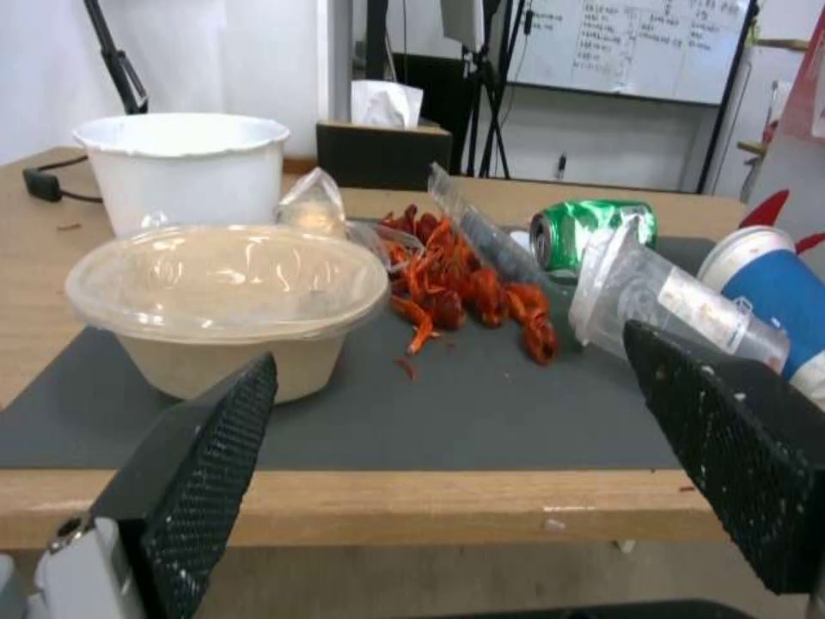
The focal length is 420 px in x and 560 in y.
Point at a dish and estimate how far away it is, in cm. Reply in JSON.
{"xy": [223, 292], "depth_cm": 34.0}
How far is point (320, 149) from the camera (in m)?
0.70
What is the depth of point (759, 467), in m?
0.07
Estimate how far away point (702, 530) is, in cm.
25.7
